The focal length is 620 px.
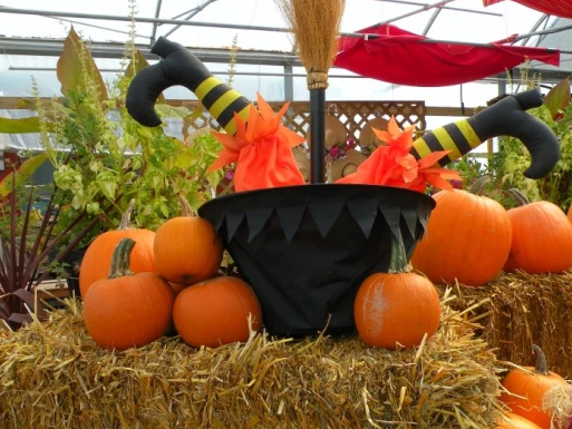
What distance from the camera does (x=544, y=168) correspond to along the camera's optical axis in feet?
5.20

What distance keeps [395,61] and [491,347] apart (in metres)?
6.03

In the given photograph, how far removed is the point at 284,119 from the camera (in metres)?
7.97

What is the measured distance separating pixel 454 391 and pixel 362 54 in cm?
646

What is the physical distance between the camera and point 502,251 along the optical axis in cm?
213

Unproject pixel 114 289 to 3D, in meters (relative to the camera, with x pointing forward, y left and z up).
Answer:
(1.37, 0.37, -0.16)

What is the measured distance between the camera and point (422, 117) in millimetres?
8414

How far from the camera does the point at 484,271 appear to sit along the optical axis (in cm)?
211

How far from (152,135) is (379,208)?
3.42ft

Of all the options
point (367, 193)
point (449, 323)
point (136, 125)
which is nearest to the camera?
point (367, 193)

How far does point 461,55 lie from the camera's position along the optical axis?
7677 mm

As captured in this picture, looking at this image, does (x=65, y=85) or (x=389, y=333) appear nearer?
(x=389, y=333)

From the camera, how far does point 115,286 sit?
1376mm

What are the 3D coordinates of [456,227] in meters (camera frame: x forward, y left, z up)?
(2.09, -0.58, -0.05)

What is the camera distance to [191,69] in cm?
154

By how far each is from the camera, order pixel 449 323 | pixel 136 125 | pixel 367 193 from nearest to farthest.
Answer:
pixel 367 193
pixel 449 323
pixel 136 125

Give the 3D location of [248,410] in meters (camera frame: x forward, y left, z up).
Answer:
(1.22, 0.07, -0.39)

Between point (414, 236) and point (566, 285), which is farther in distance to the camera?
point (566, 285)

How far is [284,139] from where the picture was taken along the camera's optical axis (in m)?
1.47

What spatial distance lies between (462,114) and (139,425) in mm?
9089

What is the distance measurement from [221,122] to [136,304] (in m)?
0.49

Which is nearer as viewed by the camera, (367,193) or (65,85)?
(367,193)

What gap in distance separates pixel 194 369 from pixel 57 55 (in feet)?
29.8
